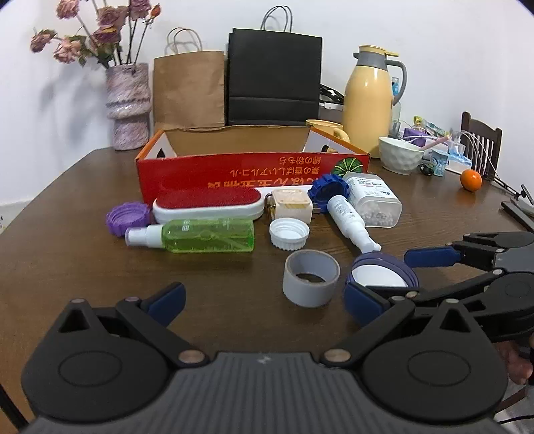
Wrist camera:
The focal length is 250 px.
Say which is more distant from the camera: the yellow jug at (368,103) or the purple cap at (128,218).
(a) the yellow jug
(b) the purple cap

a

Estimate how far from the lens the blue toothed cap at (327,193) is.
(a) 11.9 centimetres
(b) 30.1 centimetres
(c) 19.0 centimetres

b

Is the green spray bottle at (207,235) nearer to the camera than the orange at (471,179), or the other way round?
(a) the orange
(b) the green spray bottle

b

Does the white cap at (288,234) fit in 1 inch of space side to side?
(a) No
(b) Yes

a

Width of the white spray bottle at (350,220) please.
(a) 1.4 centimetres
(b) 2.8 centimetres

b

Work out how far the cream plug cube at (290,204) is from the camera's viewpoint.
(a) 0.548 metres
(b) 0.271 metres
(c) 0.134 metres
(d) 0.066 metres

b

